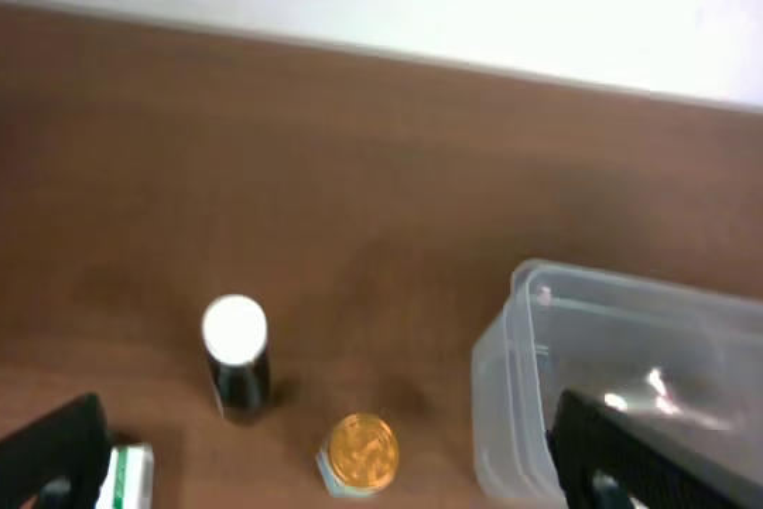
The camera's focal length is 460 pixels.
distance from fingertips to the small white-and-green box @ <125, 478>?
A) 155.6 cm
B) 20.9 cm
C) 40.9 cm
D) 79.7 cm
B
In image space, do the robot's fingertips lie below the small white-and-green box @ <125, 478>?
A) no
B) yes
A
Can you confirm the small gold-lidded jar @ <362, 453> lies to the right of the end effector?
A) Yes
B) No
A
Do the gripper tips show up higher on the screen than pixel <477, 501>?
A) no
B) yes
B
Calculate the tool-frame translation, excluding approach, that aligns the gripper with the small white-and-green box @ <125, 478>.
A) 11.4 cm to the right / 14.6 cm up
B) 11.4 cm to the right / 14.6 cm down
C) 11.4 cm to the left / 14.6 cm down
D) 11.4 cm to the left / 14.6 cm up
C
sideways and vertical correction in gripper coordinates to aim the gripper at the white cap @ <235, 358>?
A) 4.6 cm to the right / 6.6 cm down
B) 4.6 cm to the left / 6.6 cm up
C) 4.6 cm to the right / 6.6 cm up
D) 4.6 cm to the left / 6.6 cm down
D
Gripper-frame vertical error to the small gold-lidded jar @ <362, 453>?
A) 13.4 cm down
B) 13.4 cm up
A
